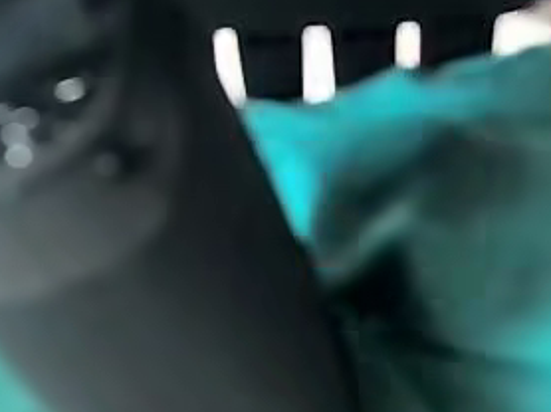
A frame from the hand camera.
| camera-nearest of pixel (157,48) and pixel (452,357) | pixel (157,48) |
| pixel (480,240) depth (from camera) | 0.097 m |
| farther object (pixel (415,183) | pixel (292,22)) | pixel (415,183) |
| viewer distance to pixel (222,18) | 0.077 m |
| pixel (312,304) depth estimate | 0.080 m |
